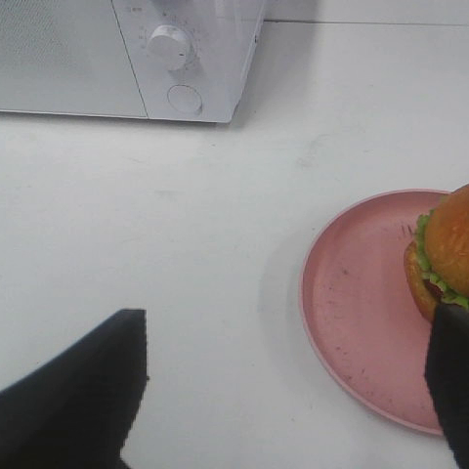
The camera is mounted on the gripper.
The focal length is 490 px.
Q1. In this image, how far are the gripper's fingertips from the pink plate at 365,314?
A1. The pink plate at 365,314 sits 27.5 centimetres from the gripper's fingertips.

